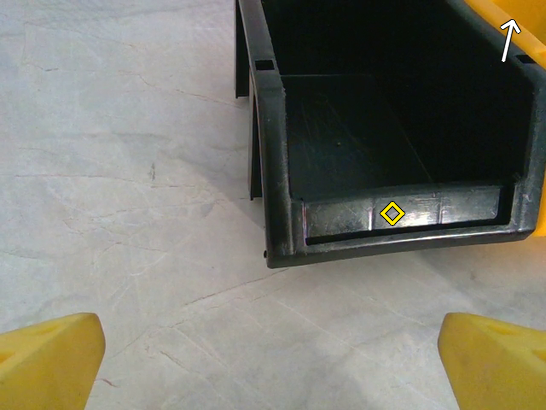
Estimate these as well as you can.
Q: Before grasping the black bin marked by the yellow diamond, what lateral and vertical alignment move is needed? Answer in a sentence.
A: Aiming the tool tip at the black bin marked by the yellow diamond without moving forward requires 2.0 inches right and 0.3 inches up.
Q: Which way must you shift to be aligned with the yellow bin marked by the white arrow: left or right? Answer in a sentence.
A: Aligning the TCP with the yellow bin marked by the white arrow requires a shift to the right.
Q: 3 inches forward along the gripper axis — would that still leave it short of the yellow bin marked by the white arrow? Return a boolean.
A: True
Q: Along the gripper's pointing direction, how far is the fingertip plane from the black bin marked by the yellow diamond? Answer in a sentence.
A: For the fingertips to be even with the black bin marked by the yellow diamond, the arm must advance 2.2 inches.
